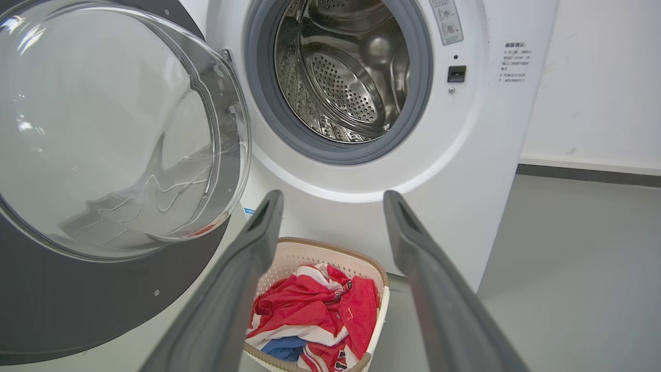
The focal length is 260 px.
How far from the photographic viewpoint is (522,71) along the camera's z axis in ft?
0.993

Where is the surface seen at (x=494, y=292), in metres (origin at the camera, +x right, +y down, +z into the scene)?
(0.383, 0.251, 0.572)

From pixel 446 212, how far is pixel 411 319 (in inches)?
10.40

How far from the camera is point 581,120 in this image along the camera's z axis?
29.84 inches

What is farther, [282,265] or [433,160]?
[282,265]

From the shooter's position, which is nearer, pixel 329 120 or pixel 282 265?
pixel 282 265

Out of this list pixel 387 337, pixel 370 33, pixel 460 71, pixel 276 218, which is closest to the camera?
pixel 276 218

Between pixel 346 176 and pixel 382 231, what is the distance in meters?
0.141

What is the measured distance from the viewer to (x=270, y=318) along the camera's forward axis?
0.516 m

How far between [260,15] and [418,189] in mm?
402

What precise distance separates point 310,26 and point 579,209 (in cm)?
98.3

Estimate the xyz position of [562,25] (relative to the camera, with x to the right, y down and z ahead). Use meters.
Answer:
(0.639, -0.431, 0.658)

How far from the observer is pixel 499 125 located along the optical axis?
13.59 inches

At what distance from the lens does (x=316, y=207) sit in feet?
1.935

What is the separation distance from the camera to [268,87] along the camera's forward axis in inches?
20.71

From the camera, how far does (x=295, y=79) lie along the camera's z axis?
798 mm

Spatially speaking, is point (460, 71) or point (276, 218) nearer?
point (276, 218)

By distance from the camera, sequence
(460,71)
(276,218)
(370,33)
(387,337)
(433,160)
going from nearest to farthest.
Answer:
(276,218) < (460,71) < (433,160) < (387,337) < (370,33)

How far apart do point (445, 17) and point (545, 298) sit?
61.1 centimetres

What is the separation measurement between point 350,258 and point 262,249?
48.4 centimetres

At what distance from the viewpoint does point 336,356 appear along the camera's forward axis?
18.23 inches

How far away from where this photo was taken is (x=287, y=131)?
1.780ft

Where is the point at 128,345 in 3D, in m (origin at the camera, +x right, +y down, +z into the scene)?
(-0.471, 0.386, 0.578)
